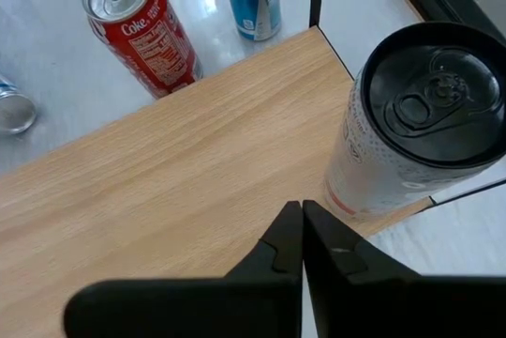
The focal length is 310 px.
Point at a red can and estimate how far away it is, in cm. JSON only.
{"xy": [135, 24], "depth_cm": 22.3}
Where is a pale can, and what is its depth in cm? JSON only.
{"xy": [439, 113], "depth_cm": 10.6}
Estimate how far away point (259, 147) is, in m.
0.268
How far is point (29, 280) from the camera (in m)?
0.255
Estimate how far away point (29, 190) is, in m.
0.275
